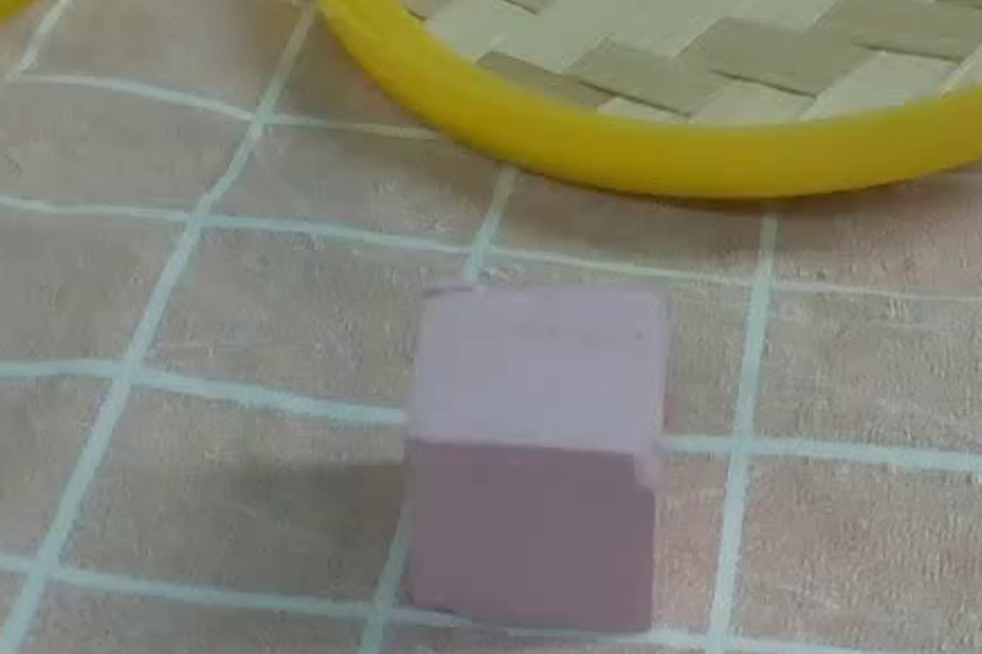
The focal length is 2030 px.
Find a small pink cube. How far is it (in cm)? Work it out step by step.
Location: (535, 358)
Opposite edges: (525, 624), (542, 288)
Apparent span = √((542 − 525)² + (624 − 288)²) = 336 px
Real span ≈ 4.7 cm
Depth = focal length × real span ÷ apparent span = 2030 × 4.7 ÷ 336 = 28.4 cm
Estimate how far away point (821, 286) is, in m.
0.34
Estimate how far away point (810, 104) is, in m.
0.37
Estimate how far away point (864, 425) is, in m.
0.32
